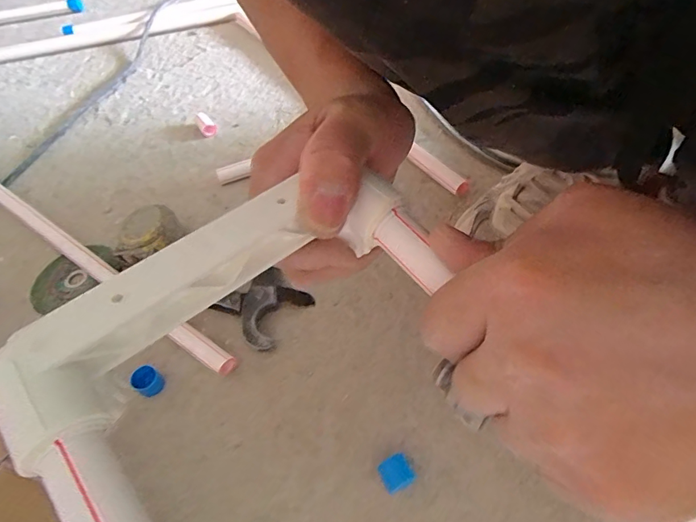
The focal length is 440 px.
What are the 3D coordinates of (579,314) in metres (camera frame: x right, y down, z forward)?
(0.067, 0.016, 0.130)

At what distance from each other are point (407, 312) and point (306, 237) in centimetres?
24.3

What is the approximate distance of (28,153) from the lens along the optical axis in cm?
64.0

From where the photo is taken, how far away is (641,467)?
12.7 centimetres

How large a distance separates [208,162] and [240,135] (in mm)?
65

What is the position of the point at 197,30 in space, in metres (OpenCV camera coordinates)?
(-0.292, -0.445, 0.848)

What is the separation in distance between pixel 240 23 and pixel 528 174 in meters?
0.707

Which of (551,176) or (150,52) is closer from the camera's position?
(551,176)

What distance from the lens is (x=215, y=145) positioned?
0.623 meters

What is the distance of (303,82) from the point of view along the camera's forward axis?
294 millimetres

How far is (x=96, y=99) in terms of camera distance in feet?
2.373

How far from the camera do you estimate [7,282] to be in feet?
1.602

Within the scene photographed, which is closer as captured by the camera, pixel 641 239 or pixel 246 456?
pixel 641 239

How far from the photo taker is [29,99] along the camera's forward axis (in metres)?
0.749

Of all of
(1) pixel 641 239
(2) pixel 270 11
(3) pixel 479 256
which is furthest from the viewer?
(2) pixel 270 11

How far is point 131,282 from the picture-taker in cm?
17.0

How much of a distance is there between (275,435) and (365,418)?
77mm

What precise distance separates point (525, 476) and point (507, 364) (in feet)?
0.828

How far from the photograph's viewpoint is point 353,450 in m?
0.360

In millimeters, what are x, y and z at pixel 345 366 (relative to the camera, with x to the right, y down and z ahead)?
(-2, 97, 408)

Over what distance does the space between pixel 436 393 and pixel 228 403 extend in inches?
7.18

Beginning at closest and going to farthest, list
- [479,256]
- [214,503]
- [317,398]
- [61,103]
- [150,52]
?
1. [479,256]
2. [214,503]
3. [317,398]
4. [61,103]
5. [150,52]

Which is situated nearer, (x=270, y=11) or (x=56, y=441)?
(x=56, y=441)
